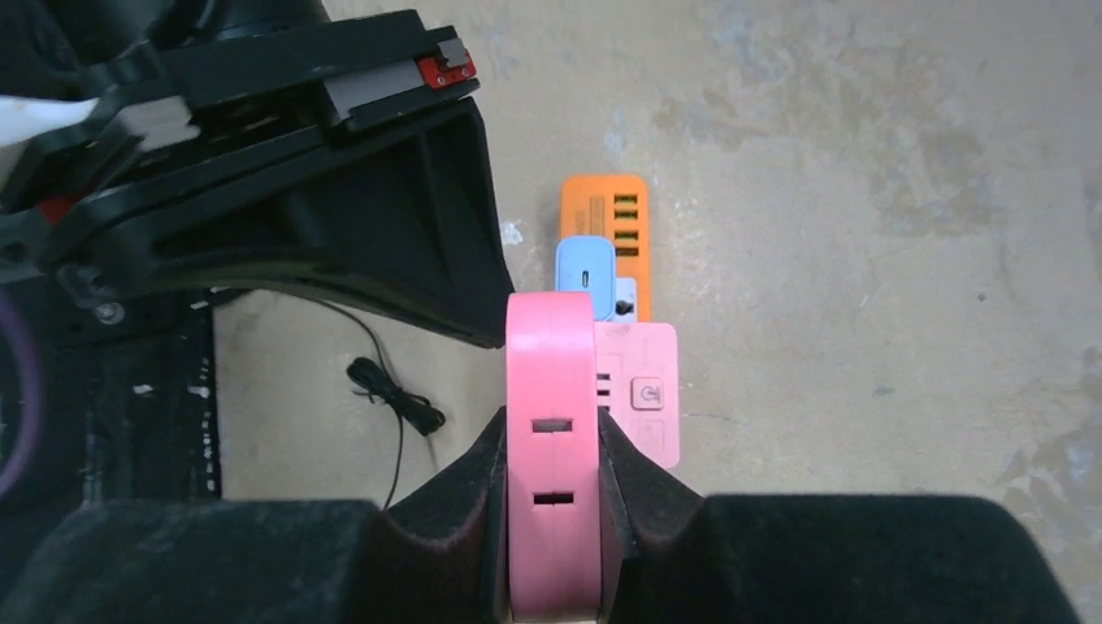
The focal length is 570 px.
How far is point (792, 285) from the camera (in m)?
0.333
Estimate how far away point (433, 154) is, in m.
0.166
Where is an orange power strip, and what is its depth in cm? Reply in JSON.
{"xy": [606, 204], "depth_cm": 31.2}
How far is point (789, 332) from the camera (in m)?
0.325
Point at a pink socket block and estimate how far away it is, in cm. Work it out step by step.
Position in the image: (552, 486)
Endpoints: (509, 457), (597, 455)
Size in the image = √((597 − 509)² + (457 − 455)²) = 88 px
Real size ≈ 1.6 cm
Distance from the camera = focal length × real size / size in the image = 570 × 1.6 / 88 = 10.4 cm
